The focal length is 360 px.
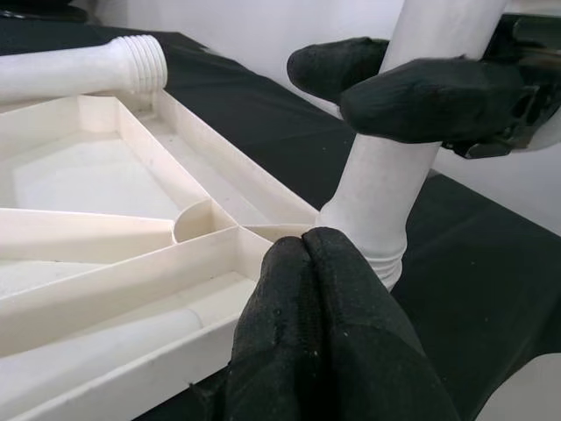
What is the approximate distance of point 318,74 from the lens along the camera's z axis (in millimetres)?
160

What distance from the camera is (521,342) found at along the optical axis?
0.24 metres

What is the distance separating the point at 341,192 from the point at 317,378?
13.8 centimetres

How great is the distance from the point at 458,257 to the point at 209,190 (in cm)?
21.1

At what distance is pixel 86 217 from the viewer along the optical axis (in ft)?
0.65

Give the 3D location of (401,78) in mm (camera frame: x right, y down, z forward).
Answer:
(38, -43, 119)

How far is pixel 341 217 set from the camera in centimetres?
19.1

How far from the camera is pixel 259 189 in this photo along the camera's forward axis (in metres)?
0.28

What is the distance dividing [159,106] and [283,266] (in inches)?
13.49

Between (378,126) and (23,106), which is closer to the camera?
(378,126)

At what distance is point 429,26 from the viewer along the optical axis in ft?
0.43

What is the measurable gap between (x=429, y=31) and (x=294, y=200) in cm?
14.4

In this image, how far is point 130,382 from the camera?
0.13 m

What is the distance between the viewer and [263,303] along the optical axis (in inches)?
2.70

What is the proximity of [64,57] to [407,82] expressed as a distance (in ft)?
1.03

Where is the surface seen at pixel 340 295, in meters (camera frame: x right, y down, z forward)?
(0.010, 0.016, 0.066)

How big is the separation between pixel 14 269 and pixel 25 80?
6.93 inches

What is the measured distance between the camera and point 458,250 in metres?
0.30

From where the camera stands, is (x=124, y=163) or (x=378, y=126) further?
(x=124, y=163)

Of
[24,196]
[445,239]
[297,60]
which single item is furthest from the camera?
[445,239]

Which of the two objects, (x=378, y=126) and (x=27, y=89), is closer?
(x=378, y=126)

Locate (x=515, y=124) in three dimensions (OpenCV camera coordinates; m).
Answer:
(0.095, -0.035, 0.148)

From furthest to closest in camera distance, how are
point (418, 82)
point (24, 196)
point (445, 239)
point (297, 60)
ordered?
point (445, 239), point (24, 196), point (297, 60), point (418, 82)
